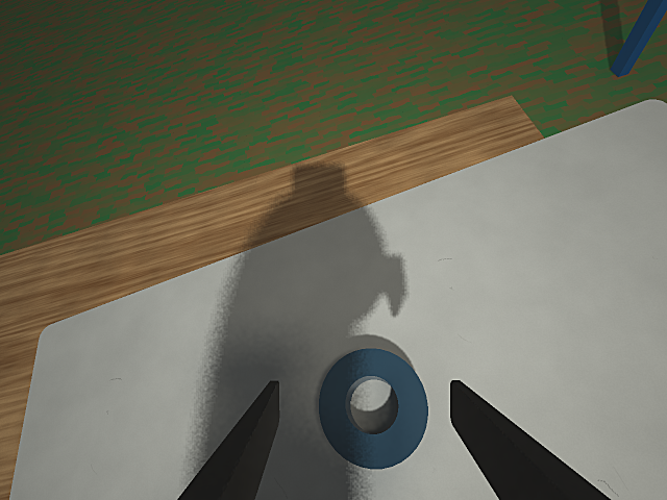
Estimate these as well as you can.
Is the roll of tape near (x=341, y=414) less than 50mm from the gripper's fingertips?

no

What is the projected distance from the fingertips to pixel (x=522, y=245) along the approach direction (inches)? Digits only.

4.8

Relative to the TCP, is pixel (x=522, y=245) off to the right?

yes

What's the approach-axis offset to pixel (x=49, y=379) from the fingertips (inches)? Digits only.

6.0

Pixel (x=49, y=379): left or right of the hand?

left

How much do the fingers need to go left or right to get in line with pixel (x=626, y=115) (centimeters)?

23.3 right

